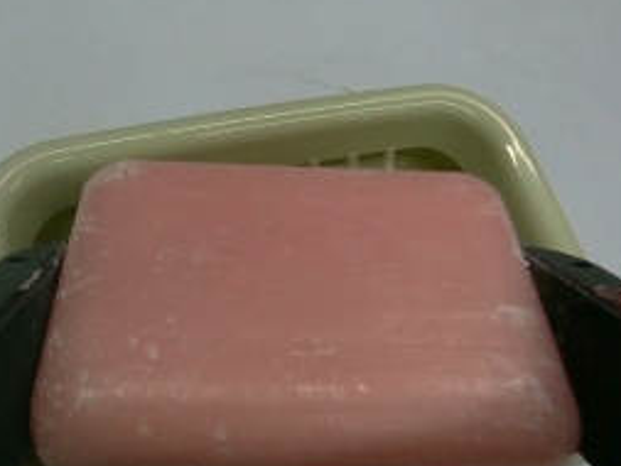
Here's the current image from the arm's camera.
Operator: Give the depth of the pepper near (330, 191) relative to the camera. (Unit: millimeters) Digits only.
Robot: not visible
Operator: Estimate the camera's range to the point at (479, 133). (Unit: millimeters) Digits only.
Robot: 130
